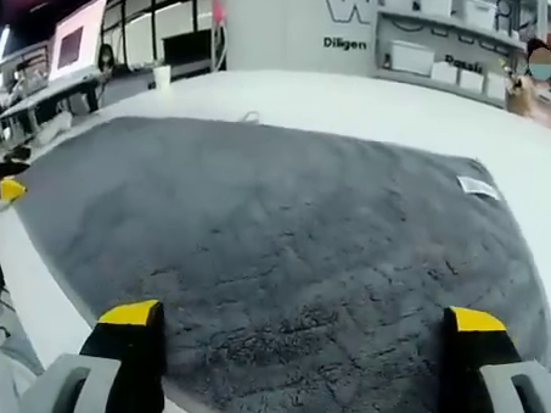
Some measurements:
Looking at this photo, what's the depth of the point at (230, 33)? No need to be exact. Maybe 97 in.
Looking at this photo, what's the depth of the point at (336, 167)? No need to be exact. Maybe 10 in.
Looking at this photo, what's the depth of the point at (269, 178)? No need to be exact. Maybe 10 in.
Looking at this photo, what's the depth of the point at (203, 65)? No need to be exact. Maybe 101 in.
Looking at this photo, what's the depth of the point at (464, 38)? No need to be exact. Maybe 64 in.
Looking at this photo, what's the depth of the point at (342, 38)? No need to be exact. Maybe 86 in.
